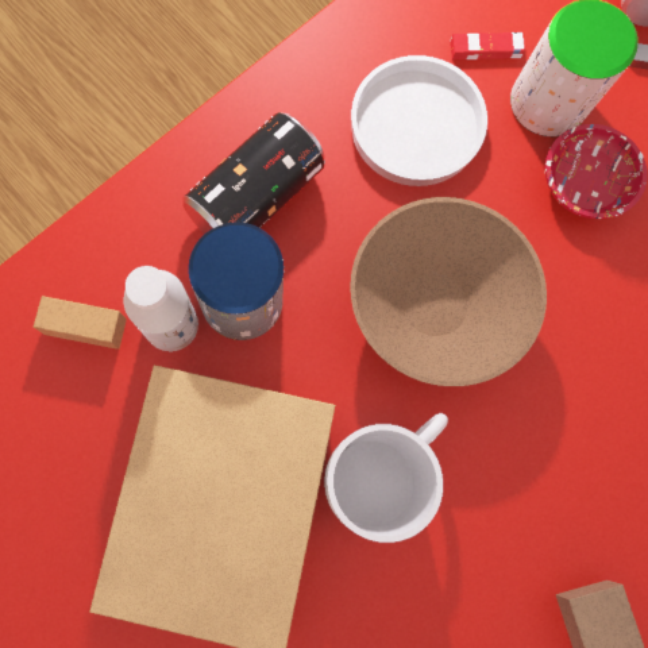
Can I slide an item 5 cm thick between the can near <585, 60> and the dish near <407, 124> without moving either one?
Nope
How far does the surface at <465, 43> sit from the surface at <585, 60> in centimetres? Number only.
14
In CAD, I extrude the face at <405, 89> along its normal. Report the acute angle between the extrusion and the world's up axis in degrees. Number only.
0
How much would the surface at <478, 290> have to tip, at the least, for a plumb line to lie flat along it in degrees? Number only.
52
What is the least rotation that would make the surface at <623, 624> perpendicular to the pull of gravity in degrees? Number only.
0
